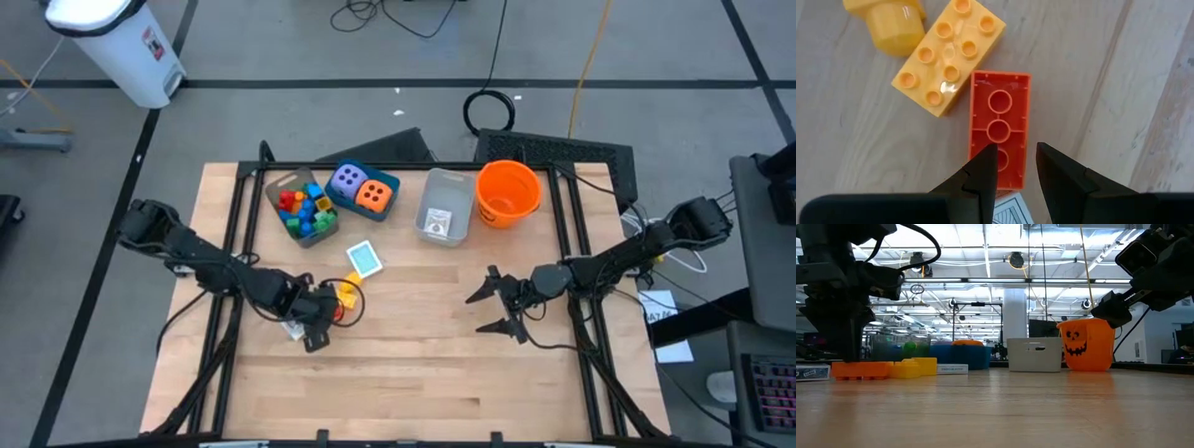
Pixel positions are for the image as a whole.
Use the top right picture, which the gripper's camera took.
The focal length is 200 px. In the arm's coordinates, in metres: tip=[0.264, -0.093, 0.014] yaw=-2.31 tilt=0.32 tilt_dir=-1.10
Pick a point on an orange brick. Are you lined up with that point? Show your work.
Orange brick: pixel (999, 134)
Going straight down, the gripper lands at: (1014, 148)
Error right in the image ≈ -0.009 m
Error up in the image ≈ 0.008 m
Image right, in the arm's axes = (cos(yaw), sin(yaw)) = (cos(-2.31), sin(-2.31)) = (-0.674, -0.739)
Image up, in the arm's axes = (-sin(yaw), cos(yaw)) = (0.739, -0.674)
Move = error right · image right + error up · image up = -0.009 · (-0.674, -0.739) + 0.008 · (0.739, -0.674) = (0.012, 0.001) m
New position = tip + move = (0.264, -0.093) + (0.012, 0.001) = (0.276, -0.092) m
Distance to move = √(0.012² + 0.001²) = 0.012 m
Lined up (within 0.02 m)? 0.012 < 0.02, so yes
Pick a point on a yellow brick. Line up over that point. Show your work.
Yellow brick: pixel (948, 56)
Going straight down, the gripper lands at: (1014, 148)
Error right in the image ≈ -0.035 m
Error up in the image ≈ 0.050 m
Image right, in the arm's axes = (cos(yaw), sin(yaw)) = (cos(-2.31), sin(-2.31)) = (-0.674, -0.739)
Image up, in the arm's axes = (-sin(yaw), cos(yaw)) = (0.739, -0.674)
Move = error right · image right + error up · image up = -0.035 · (-0.674, -0.739) + 0.050 · (0.739, -0.674) = (0.061, -0.008) m
New position = tip + move = (0.264, -0.093) + (0.061, -0.008) = (0.325, -0.101) m
Distance to move = √(0.061² + (-0.008)²) = 0.062 m
Lined up before moving (within 0.02 m)? 0.062 ≥ 0.02, so no
